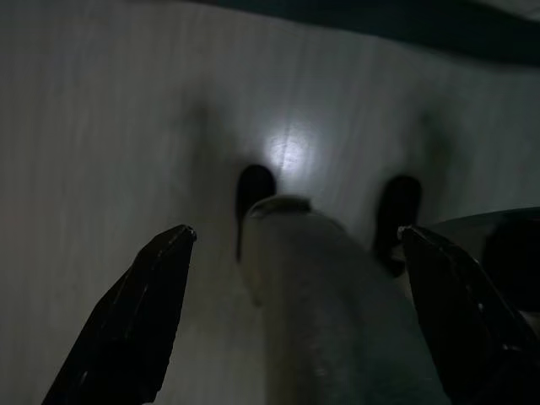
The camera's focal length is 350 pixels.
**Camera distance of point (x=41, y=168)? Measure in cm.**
Approx. 60.4 centimetres.

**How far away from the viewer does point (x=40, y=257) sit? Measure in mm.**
Approx. 621 millimetres.

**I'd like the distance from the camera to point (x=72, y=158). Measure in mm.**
Approx. 607 millimetres.

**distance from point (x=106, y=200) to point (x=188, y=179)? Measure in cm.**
Approx. 15.2 centimetres.

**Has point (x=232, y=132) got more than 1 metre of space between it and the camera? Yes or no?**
No.

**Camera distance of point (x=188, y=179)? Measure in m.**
Approx. 0.615 metres.

